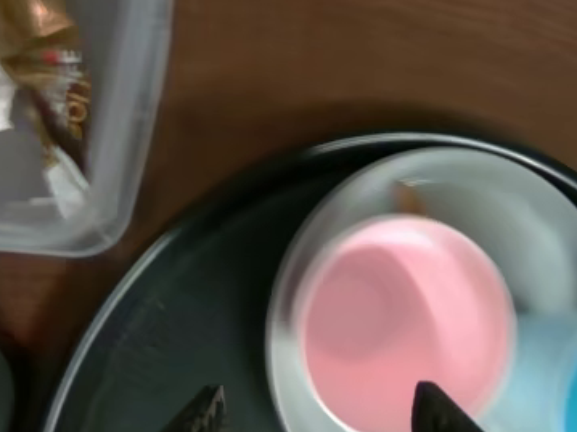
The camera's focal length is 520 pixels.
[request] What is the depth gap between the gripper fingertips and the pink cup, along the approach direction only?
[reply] Around 14.5 cm forward.
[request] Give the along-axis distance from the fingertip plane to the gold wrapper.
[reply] Estimated 15.5 cm.
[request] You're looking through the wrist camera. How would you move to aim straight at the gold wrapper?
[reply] The move is 11.8 cm to the left and 4.8 cm up.
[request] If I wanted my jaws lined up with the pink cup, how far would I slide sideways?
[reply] It's 4.0 cm to the right.
